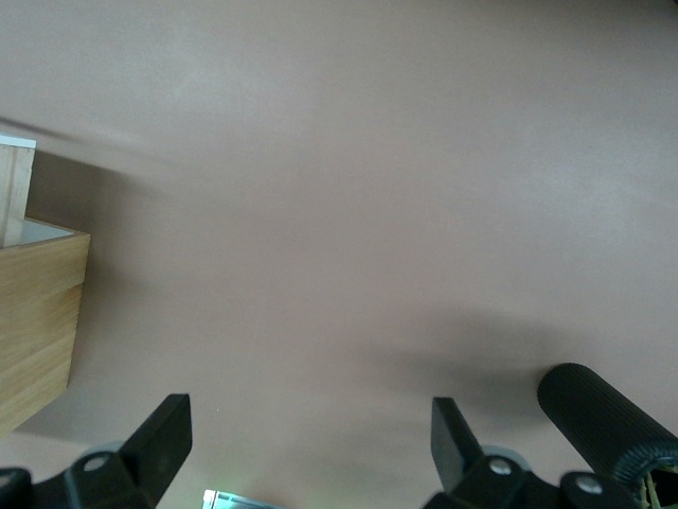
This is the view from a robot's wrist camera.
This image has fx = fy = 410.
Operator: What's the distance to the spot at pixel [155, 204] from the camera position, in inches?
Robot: I'd say 22.6 in.
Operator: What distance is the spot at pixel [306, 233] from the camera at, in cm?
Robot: The camera is 57.7 cm from the spot at pixel [306, 233].
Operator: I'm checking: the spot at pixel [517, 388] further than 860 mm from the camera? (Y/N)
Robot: N
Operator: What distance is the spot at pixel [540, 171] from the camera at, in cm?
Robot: It's roughly 55.3 cm from the lens.
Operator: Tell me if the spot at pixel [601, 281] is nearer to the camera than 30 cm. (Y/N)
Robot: N
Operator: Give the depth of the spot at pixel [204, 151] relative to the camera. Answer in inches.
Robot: Depth: 22.0 in.
